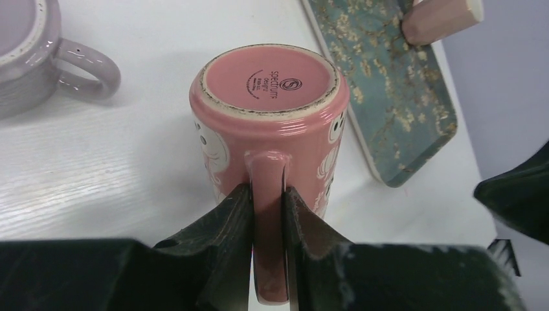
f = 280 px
The point at [170, 122] nearer to the lens than the point at [331, 94]?
Answer: No
Estimate depth: the point at [445, 13]. Reply in plain English.
Answer: Maybe 46.4 cm.
Which one is closer up, the point at [270, 265] or the point at [357, 149]? Reply in plain English.
Answer: The point at [270, 265] is in front.
Which is farther from the spot the photo was taken from, the point at [278, 54] or the point at [470, 45]? Reply in plain English.
Answer: The point at [470, 45] is further away.
If I drew a straight line from the point at [331, 94] to the point at [170, 122], how long would it be? Reply in plain English.
Answer: Around 19.6 cm, point to point.
The point at [357, 149] from the point at [445, 13], distance? Reply in plain English.
Answer: About 28.2 cm, straight-line.
